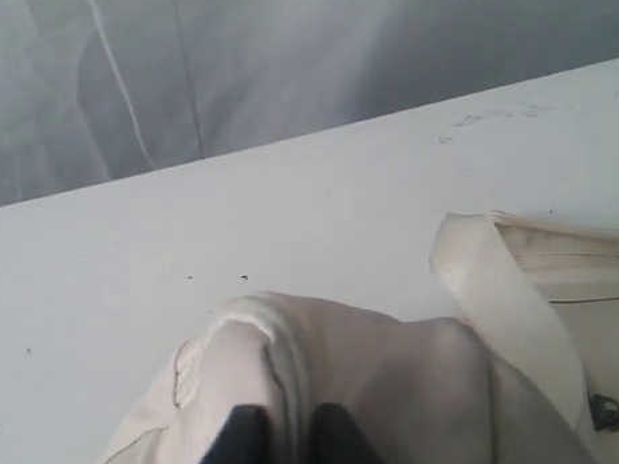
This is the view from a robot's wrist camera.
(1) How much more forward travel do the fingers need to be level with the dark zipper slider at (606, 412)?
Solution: Around 154 millimetres.
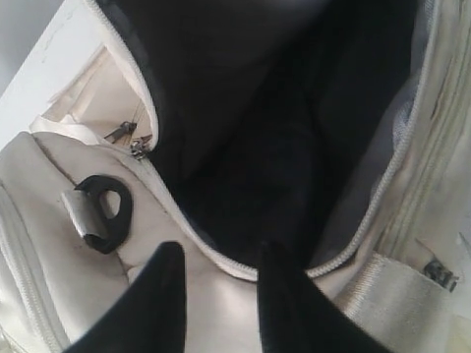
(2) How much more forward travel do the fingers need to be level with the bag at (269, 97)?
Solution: Around 293 millimetres.
